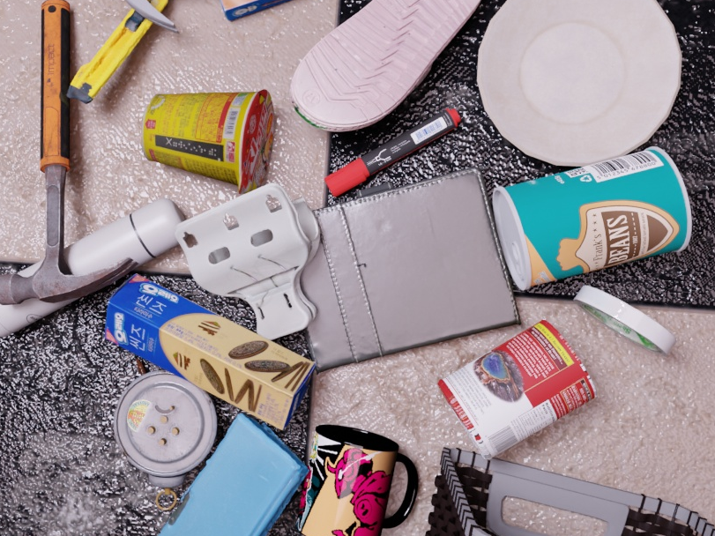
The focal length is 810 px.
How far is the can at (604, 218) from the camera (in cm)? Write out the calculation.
Edge pixels: (499, 240), (687, 192)
True size ≈ 18.0 cm
Size in the image = √((687 − 499)² + (240 − 192)²) = 194 px
Depth = focal length × true size ÷ size in the image = 810 × 18.0 ÷ 194 = 75.2 cm
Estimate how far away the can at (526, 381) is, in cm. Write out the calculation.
Edge pixels: (461, 422), (576, 354)
True size ≈ 12.6 cm
Size in the image = √((576 − 461)² + (422 − 354)²) = 134 px
Depth = focal length × true size ÷ size in the image = 810 × 12.6 ÷ 134 = 76.2 cm
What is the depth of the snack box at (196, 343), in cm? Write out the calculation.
Edge pixels: (110, 298), (302, 398)
True size ≈ 21.0 cm
Size in the image = √((302 − 110)² + (398 − 298)²) = 216 px
Depth = focal length × true size ÷ size in the image = 810 × 21.0 ÷ 216 = 78.8 cm
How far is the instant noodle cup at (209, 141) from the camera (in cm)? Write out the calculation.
Edge pixels: (142, 141), (273, 141)
True size ≈ 12.9 cm
Size in the image = 273 − 142 = 131 px
Depth = focal length × true size ÷ size in the image = 810 × 12.9 ÷ 131 = 79.8 cm
